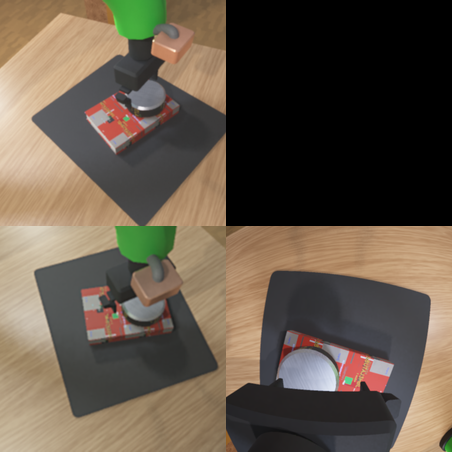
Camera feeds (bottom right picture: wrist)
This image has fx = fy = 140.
Prompt: Is the point at (377, 382) in front of the can at (309, 370), as seen from the camera?
Response: No

Prompt: Determine whether the point at (313, 234) is positioned at a distance of less than 50 centimetres from the camera.
Response: Yes

Prompt: Distance of the point at (396, 236) from the lens? Roughly is fine. Write numbers in words.
Response: Twenty-one centimetres

Prompt: How long would a straight line from the point at (377, 382) to the point at (313, 234) be? Roughly is fine. Write numbers in words.
Response: Twenty-nine centimetres

Prompt: Measure the point at (396, 236) to the can at (309, 370), straight line. Roughly is fine. Write numbers in words.
Response: Twenty-nine centimetres

